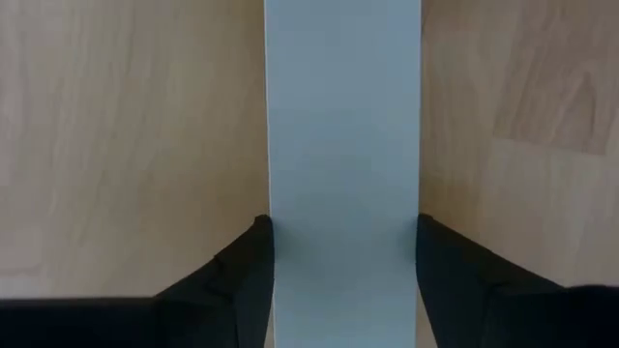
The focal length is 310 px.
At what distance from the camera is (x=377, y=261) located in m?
0.11

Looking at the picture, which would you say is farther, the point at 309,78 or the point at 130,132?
the point at 130,132

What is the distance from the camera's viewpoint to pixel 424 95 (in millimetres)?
120

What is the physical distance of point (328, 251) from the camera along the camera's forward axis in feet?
0.35

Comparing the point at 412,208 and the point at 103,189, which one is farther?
the point at 103,189

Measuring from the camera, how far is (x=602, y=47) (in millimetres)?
116

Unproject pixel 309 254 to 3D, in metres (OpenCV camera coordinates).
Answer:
(-0.001, 0.026, 0.106)

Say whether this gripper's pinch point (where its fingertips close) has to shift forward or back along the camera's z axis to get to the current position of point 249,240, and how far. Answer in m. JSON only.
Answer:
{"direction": "back", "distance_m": 0.026}

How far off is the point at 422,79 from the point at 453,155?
0.03 meters

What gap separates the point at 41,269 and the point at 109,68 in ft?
0.29

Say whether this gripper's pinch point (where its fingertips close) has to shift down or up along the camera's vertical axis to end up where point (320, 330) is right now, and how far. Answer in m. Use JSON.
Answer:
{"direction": "down", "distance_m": 0.035}

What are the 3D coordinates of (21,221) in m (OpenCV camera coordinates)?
(-0.121, 0.018, 0.129)

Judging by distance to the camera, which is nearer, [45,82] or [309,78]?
[309,78]

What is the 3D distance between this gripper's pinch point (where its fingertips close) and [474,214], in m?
0.06

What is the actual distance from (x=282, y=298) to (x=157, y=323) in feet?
0.25

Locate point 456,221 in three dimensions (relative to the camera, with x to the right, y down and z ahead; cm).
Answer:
(5.7, 1.7, 12.2)

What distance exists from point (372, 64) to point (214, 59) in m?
0.06

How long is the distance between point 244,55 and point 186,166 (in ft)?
0.16

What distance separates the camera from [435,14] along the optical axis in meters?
0.12

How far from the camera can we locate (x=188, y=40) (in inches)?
4.78

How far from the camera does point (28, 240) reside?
0.13 m

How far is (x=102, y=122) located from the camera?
125mm

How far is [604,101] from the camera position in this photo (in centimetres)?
11.7

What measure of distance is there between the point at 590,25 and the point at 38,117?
0.22 m

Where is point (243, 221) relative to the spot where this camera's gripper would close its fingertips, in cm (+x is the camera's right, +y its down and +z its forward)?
(-3.8, -0.1, 1.6)
